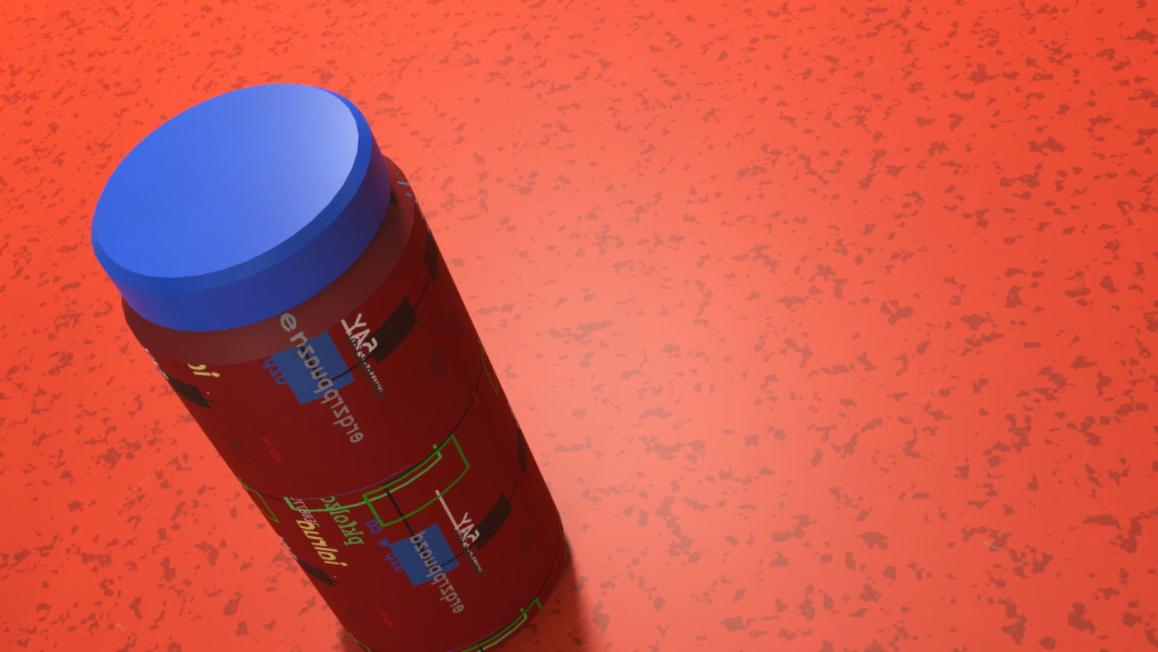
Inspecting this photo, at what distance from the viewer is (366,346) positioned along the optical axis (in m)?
0.285

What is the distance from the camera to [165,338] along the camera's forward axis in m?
0.283

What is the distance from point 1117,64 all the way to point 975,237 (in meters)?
0.085

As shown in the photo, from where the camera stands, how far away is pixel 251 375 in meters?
0.279

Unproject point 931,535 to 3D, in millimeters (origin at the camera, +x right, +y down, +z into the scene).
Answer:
(88, 52, 360)

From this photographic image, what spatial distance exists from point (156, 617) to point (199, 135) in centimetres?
16.8

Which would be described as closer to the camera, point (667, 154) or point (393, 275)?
point (393, 275)

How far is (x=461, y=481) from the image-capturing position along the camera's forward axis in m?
0.323

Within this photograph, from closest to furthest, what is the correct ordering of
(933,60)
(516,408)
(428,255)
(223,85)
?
(428,255), (516,408), (933,60), (223,85)

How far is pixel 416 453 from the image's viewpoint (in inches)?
12.15

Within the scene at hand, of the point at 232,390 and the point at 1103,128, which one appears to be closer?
the point at 232,390

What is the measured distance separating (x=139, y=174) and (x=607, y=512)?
0.525 feet

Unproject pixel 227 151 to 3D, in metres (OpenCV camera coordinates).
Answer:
(-0.070, -0.035, 0.289)

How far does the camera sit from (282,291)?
10.62 inches

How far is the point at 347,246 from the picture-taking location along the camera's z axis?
27.4 centimetres

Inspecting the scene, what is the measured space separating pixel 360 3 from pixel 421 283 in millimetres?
325

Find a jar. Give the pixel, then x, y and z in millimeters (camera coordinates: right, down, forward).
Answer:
(333, 365), at (-48, 8, 283)

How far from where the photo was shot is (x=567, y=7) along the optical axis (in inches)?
21.70
